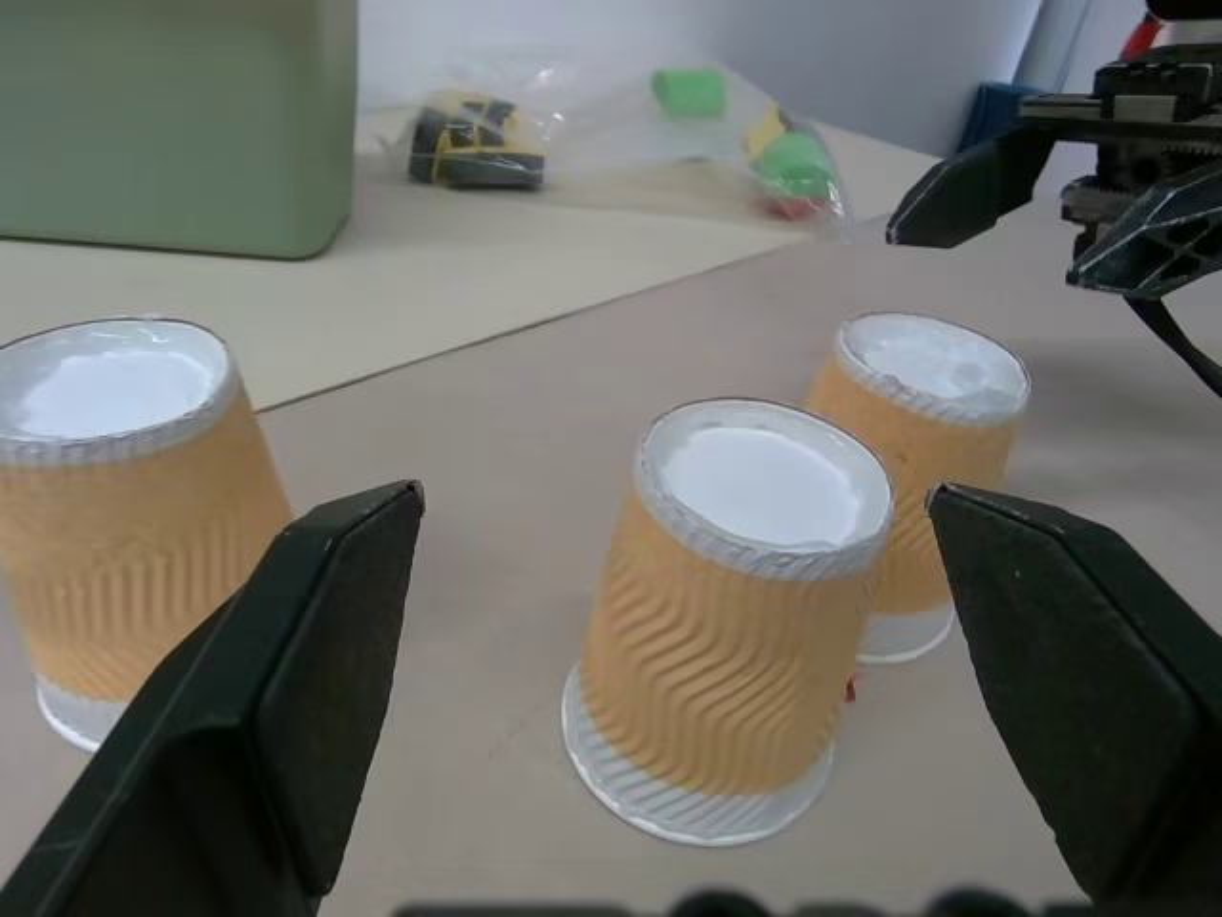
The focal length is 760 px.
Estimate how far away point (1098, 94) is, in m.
0.259
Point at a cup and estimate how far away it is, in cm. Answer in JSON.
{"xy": [707, 686], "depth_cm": 16.8}
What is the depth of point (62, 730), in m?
0.187
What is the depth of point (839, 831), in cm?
18.9
